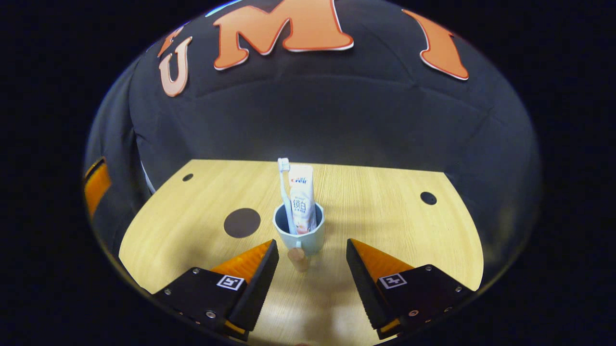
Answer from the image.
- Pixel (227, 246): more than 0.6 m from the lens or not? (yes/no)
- no
